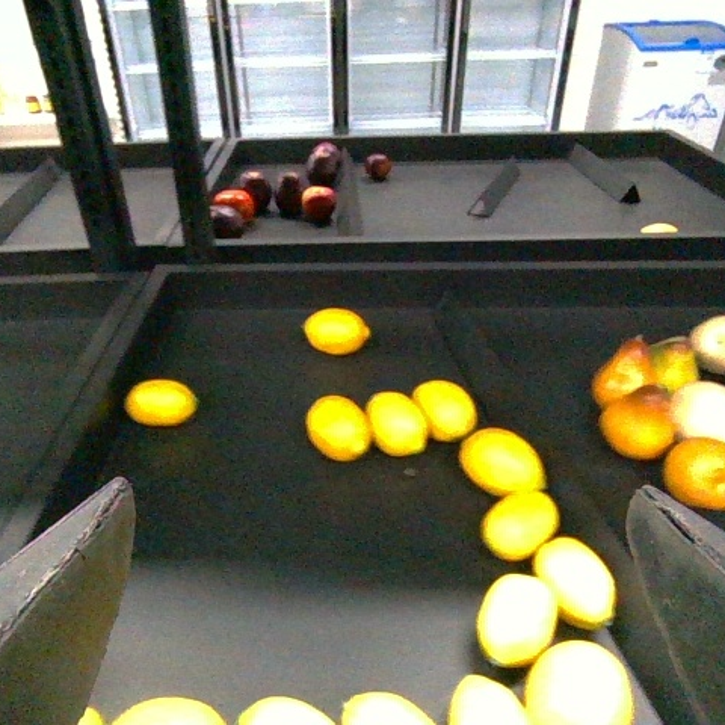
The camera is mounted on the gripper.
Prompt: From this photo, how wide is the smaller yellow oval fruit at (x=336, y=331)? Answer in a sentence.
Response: The width across the smaller yellow oval fruit at (x=336, y=331) works out to 6.6 cm.

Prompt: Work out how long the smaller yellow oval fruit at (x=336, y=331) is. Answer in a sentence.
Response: Along its longest axis, the smaller yellow oval fruit at (x=336, y=331) measures 9.5 cm.

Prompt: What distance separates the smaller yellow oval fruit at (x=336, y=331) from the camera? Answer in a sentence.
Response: The z-distance from the camera to the smaller yellow oval fruit at (x=336, y=331) is 86.7 cm.

